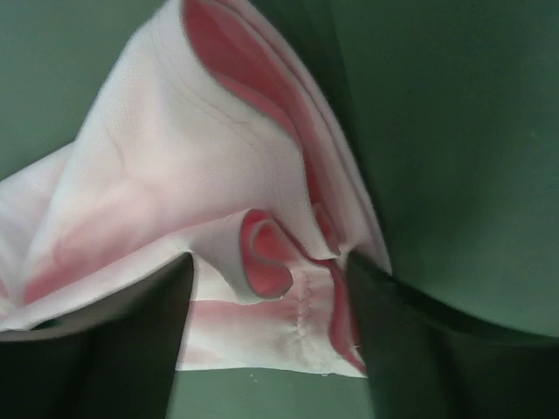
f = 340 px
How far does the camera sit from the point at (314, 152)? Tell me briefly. 12.3 centimeters.
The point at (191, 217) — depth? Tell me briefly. The point at (191, 217) sits about 15.9 centimeters away.
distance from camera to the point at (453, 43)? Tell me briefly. 9.7 centimeters from the camera.
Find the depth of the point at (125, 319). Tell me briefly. Its depth is about 7.8 centimeters.
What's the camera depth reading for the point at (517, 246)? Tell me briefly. It's 11.5 centimeters away.
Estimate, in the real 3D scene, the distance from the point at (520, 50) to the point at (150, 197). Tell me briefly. 15.5 centimeters
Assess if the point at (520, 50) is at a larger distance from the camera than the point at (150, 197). no
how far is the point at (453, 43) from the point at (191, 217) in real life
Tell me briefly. Close to 12.1 centimeters.
